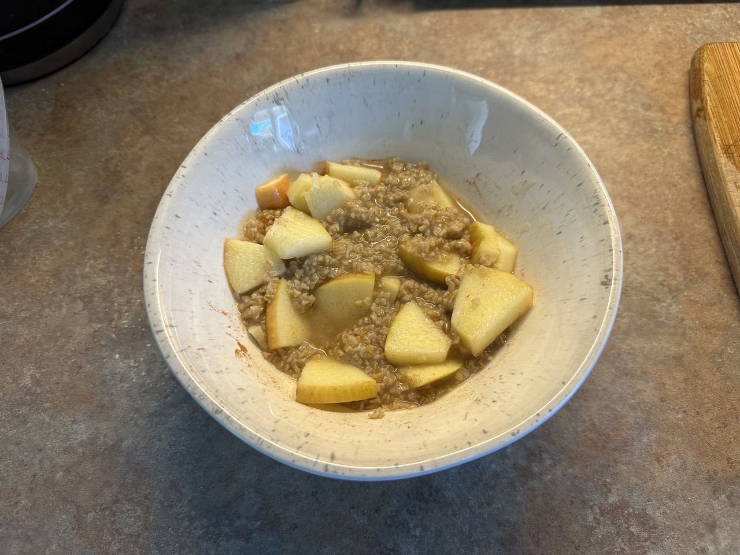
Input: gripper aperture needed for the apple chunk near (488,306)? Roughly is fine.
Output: approx. 33 mm
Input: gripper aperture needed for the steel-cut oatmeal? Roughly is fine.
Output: approx. 116 mm
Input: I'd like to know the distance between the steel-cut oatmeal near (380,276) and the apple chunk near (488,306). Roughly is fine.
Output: approx. 49 mm
